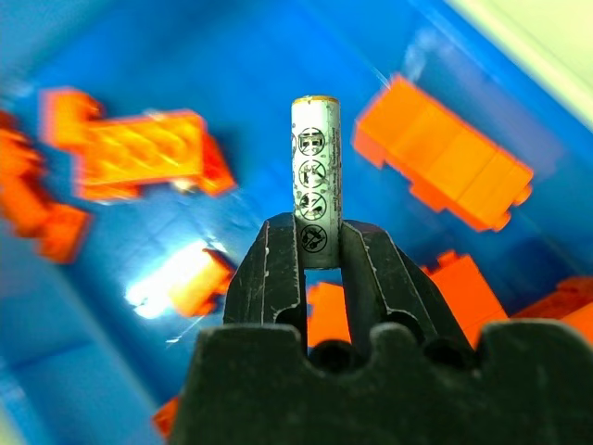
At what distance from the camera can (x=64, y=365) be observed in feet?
0.519

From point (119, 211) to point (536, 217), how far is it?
0.205 meters

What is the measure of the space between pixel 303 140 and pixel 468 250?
0.374 ft

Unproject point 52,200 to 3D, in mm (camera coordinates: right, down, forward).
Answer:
(-127, -11, 192)

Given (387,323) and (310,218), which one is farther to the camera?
(310,218)

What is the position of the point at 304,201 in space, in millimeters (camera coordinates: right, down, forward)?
(3, -6, 101)

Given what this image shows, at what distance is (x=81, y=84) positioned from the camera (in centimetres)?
20.3

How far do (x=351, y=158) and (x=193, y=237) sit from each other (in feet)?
0.296

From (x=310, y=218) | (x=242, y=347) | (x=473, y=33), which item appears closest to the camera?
(x=242, y=347)

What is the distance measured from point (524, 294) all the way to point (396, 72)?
121 mm

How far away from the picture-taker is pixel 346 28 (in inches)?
7.13

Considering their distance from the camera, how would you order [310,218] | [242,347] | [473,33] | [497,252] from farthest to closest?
[497,252], [473,33], [310,218], [242,347]

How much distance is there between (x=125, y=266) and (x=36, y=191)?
0.207 feet

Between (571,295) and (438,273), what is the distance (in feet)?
0.185

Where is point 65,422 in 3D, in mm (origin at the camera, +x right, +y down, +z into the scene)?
(-88, 77, 140)

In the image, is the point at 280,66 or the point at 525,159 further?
the point at 280,66

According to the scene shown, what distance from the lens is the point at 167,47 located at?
20.3 cm

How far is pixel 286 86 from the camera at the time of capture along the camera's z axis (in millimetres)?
195

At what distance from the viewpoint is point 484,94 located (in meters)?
0.138

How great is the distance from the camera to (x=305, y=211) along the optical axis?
10.1 cm

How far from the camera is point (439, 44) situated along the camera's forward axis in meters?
0.140

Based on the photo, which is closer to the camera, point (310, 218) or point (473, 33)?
point (310, 218)

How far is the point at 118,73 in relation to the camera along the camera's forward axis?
20.2 centimetres
